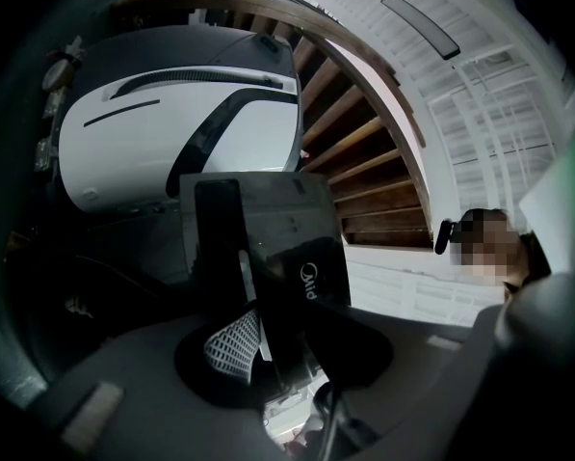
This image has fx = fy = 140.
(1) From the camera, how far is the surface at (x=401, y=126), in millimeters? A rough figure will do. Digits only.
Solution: 873
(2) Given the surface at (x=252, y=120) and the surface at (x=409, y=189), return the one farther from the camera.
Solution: surface at (x=409, y=189)
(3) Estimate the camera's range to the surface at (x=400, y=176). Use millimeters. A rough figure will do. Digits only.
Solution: 1039
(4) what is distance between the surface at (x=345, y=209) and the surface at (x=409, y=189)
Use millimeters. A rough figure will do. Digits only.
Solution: 884
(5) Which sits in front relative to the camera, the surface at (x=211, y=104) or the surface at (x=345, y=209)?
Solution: surface at (x=211, y=104)
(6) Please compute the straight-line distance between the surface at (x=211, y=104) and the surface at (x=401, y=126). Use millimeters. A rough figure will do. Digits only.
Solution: 1374
